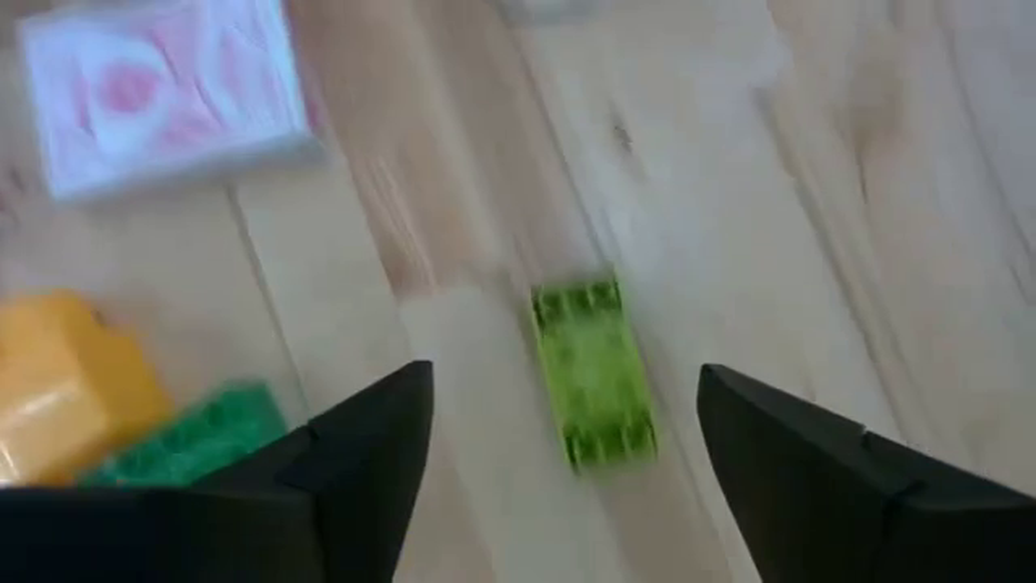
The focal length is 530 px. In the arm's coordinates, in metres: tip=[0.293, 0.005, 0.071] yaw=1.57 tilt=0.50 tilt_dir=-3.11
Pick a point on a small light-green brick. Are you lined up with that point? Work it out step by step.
Small light-green brick: pixel (594, 376)
Where the gripper would land: (553, 375)
Error right in the picture ≈ 0.015 m
Error up in the picture ≈ 0.000 m
Picture right, in the arm's axes = (cos(yaw), sin(yaw)) = (cos(1.57), sin(1.57)) = (0.001, 1.000)
Picture up, in the arm's axes = (-sin(yaw), cos(yaw)) = (-1.000, 0.001)
Move = error right × picture right + error up × picture up = 0.015 × (0.001, 1.000) + 0.000 × (-1.000, 0.001) = (0.000, 0.015) m
Target = tip + move = (0.293, 0.005) + (0.000, 0.015) = (0.293, 0.020) m
Distance to move = √(0.000² + 0.015²) = 0.015 m
Lined up (within 0.02 m)? 0.015 < 0.02, so yes
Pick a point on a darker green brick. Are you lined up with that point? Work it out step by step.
Darker green brick: pixel (186, 438)
Where the gripper would land: (553, 375)
Error right in the picture ≈ -0.121 m
Error up in the picture ≈ -0.022 m
Picture right, in the arm's axes = (cos(yaw), sin(yaw)) = (cos(1.57), sin(1.57)) = (0.001, 1.000)
Picture up, in the arm's axes = (-sin(yaw), cos(yaw)) = (-1.000, 0.001)
Move = error right × picture right + error up × picture up = -0.121 × (0.001, 1.000) + (-0.022) × (-1.000, 0.001) = (0.022, -0.121) m
Target = tip + move = (0.293, 0.005) + (0.022, -0.121) = (0.315, -0.116) m
Distance to move = √(0.022² + (-0.121)²) = 0.123 m
Lined up (within 0.02 m)? 0.123 ≥ 0.02, so no
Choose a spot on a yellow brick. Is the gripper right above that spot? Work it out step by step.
Yellow brick: pixel (65, 381)
Where the gripper would land: (553, 375)
Error right in the picture ≈ -0.154 m
Error up in the picture ≈ -0.003 m
Picture right, in the arm's axes = (cos(yaw), sin(yaw)) = (cos(1.57), sin(1.57)) = (0.001, 1.000)
Picture up, in the arm's axes = (-sin(yaw), cos(yaw)) = (-1.000, 0.001)
Move = error right × picture right + error up × picture up = -0.154 × (0.001, 1.000) + (-0.003) × (-1.000, 0.001) = (0.003, -0.154) m
Target = tip + move = (0.293, 0.005) + (0.003, -0.154) = (0.296, -0.149) m
Distance to move = √(0.003² + (-0.154)²) = 0.154 m
Lined up (within 0.02 m)? 0.154 ≥ 0.02, so no
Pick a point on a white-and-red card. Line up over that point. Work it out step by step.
White-and-red card: pixel (164, 88)
Where the gripper would land: (553, 375)
Error right in the picture ≈ -0.138 m
Error up in the picture ≈ 0.100 m
Picture right, in the arm's axes = (cos(yaw), sin(yaw)) = (cos(1.57), sin(1.57)) = (0.001, 1.000)
Picture up, in the arm's axes = (-sin(yaw), cos(yaw)) = (-1.000, 0.001)
Move = error right × picture right + error up × picture up = -0.138 × (0.001, 1.000) + 0.100 × (-1.000, 0.001) = (-0.100, -0.138) m
Target = tip + move = (0.293, 0.005) + (-0.100, -0.138) = (0.193, -0.133) m
Distance to move = √((-0.100)² + (-0.138)²) = 0.170 m
Already lined up (within 0.02 m)? 0.170 ≥ 0.02, so no
